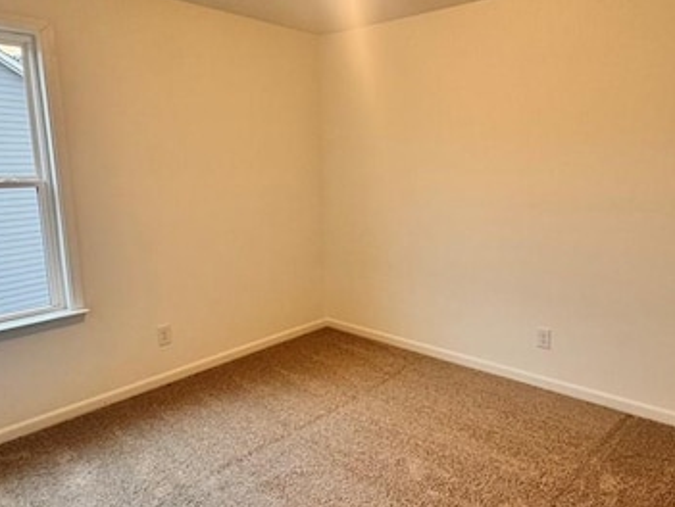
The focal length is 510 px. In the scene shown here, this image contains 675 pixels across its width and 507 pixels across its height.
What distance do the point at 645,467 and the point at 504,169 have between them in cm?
176

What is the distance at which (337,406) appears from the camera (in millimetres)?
3004

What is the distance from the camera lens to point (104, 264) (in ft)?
10.2

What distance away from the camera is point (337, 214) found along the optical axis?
163 inches

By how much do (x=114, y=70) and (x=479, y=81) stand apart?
6.93 ft

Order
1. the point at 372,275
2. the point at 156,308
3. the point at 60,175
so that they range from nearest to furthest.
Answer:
the point at 60,175, the point at 156,308, the point at 372,275

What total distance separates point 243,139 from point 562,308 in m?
2.38

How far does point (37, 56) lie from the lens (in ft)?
8.87

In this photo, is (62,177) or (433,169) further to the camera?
(433,169)

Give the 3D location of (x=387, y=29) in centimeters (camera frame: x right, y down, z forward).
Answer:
(37, -156, 352)

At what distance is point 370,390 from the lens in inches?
125

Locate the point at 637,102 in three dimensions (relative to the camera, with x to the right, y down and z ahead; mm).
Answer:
(1546, -775, 2465)

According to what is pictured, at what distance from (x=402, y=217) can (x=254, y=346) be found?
4.80 ft

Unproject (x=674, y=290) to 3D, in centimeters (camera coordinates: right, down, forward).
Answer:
(174, 19, 248)

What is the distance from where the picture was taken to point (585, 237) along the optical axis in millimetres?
2769

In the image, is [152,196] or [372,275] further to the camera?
[372,275]

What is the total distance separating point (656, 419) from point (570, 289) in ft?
2.69

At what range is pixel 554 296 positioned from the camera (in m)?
2.96

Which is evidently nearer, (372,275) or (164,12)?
(164,12)

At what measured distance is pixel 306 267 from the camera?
167 inches

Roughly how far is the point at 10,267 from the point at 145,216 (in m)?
0.72

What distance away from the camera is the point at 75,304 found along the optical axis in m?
2.99

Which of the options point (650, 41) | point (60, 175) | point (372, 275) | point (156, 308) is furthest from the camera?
point (372, 275)
